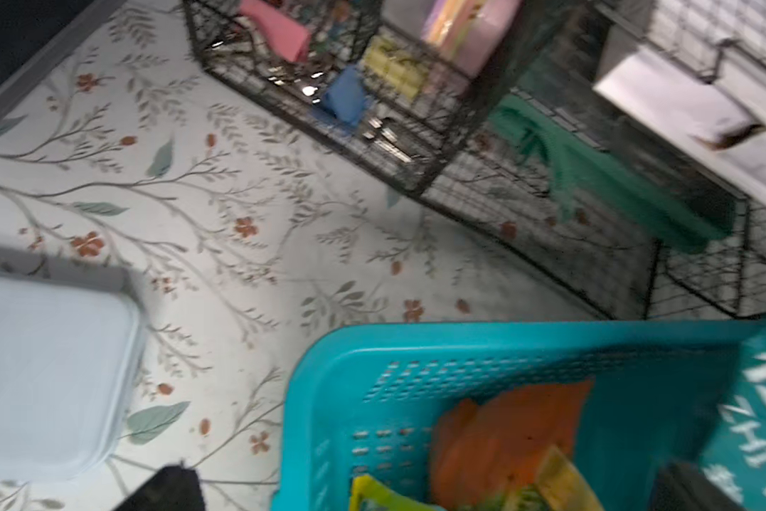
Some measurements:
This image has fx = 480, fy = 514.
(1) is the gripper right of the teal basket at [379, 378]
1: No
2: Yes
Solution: 2: Yes
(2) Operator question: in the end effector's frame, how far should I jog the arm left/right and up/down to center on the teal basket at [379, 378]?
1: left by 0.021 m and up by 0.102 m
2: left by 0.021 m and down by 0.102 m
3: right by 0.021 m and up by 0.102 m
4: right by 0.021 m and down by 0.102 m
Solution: 2: left by 0.021 m and down by 0.102 m
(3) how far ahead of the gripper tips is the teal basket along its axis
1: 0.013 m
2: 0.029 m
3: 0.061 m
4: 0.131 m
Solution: 4: 0.131 m
